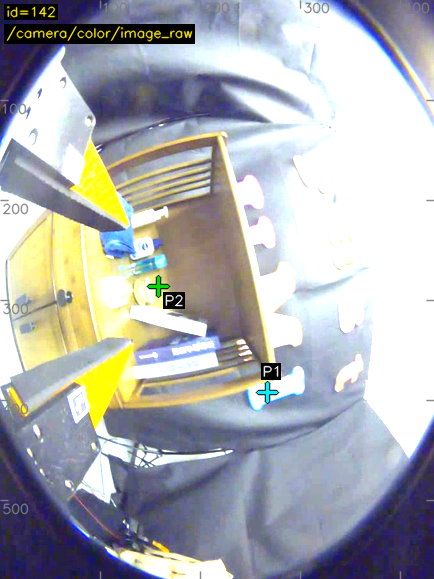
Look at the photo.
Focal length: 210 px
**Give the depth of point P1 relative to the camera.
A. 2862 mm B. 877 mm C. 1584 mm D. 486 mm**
B

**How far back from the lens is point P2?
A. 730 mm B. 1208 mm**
A

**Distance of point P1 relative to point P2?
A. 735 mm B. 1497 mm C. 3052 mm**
A

